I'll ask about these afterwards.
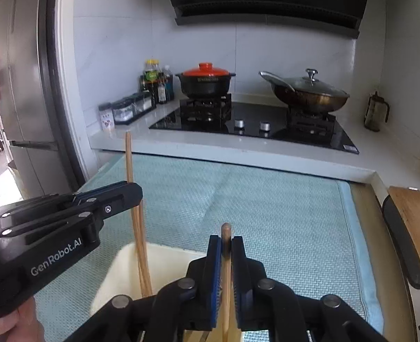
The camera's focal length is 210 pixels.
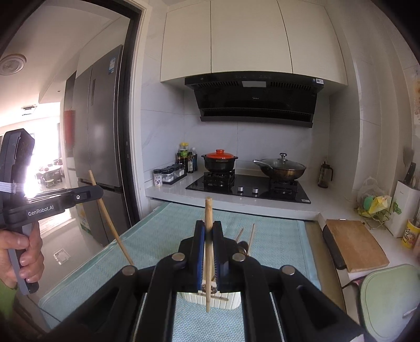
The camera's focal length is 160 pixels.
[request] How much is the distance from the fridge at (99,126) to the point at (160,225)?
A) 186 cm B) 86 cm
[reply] B)
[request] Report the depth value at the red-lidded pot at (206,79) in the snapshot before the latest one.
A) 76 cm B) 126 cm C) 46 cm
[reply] A)
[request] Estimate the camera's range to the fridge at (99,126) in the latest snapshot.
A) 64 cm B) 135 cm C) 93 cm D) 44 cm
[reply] C)
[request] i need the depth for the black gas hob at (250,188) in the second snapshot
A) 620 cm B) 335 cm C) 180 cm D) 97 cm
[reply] D)
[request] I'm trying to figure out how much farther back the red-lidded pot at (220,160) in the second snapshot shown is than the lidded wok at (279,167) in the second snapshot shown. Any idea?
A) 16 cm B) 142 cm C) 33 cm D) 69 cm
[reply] A)
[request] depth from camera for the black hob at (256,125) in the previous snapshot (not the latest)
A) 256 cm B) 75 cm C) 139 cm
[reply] B)
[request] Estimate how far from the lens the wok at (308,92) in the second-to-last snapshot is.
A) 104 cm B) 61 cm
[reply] B)
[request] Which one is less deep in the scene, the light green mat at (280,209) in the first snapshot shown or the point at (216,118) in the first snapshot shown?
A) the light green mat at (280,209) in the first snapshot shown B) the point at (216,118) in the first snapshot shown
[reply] A)
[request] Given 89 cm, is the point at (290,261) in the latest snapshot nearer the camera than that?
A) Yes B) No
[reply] A)
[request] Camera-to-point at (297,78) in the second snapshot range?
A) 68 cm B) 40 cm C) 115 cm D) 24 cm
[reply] A)
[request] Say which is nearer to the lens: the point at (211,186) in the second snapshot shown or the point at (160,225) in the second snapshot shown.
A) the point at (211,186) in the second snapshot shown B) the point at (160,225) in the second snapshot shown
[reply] B)
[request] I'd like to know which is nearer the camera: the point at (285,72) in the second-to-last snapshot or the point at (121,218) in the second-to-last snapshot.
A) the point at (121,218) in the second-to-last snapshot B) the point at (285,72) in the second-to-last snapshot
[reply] A)
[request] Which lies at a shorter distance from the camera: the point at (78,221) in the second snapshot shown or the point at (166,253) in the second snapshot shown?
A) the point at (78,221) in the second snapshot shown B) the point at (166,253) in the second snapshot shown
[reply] B)
